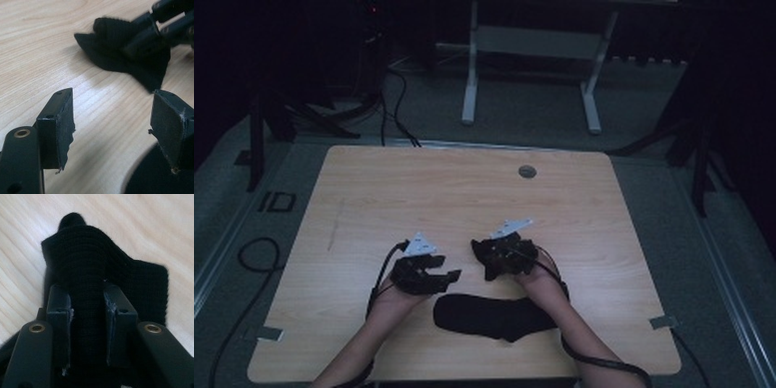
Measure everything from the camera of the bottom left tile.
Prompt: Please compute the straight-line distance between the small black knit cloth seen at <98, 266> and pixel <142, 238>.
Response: approx. 0.071 m

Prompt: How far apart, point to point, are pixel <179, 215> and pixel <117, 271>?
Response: approx. 0.092 m

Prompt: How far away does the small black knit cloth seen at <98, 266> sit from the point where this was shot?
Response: approx. 0.088 m

